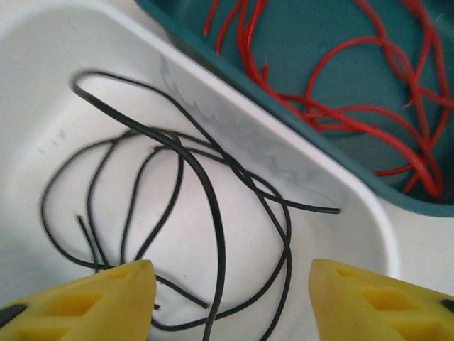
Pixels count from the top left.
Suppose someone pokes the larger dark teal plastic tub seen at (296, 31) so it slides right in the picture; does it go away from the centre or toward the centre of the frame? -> away from the centre
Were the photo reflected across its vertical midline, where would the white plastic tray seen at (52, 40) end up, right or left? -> right
